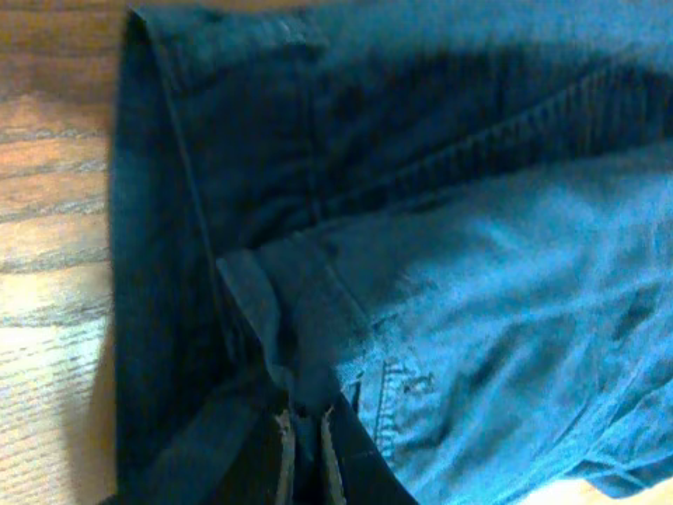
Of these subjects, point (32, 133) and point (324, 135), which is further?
point (324, 135)

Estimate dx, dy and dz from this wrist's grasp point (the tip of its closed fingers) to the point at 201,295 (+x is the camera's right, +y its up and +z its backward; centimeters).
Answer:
(-4.0, 1.9, -5.9)

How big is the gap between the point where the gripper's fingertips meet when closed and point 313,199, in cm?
9.1

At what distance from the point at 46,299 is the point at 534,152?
0.201 metres

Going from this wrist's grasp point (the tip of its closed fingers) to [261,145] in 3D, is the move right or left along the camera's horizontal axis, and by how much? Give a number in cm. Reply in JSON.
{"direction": "left", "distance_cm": 1.9}

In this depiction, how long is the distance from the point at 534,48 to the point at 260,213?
0.444ft

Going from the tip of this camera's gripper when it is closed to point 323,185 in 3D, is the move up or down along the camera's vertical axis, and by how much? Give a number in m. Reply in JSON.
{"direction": "up", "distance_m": 0.059}

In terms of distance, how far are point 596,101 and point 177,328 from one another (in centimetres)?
21.0

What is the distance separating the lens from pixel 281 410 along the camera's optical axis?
82 millimetres

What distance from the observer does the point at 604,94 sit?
21.9 centimetres

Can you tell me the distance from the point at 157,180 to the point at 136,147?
0.012 meters

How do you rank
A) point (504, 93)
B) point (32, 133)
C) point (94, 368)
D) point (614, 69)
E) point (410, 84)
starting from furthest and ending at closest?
point (614, 69)
point (504, 93)
point (410, 84)
point (94, 368)
point (32, 133)

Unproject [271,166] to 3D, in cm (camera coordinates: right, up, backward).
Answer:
(-2.3, 3.0, -15.8)

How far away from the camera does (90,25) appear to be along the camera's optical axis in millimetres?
120

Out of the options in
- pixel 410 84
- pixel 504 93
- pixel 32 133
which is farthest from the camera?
pixel 504 93

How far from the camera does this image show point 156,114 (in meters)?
0.136

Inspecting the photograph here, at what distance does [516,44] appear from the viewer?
0.189m

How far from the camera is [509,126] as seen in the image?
199 millimetres

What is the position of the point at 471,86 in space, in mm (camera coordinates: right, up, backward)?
(54, 66, -184)

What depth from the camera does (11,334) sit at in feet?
0.442

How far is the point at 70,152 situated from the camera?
0.127 m

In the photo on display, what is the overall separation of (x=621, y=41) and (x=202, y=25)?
7.59 inches

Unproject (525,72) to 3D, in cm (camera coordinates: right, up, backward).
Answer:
(7.9, 7.6, -19.5)

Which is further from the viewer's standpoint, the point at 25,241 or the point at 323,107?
the point at 323,107

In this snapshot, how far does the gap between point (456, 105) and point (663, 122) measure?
5.14 inches

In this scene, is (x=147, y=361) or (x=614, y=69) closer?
(x=147, y=361)

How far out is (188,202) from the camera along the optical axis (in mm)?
149
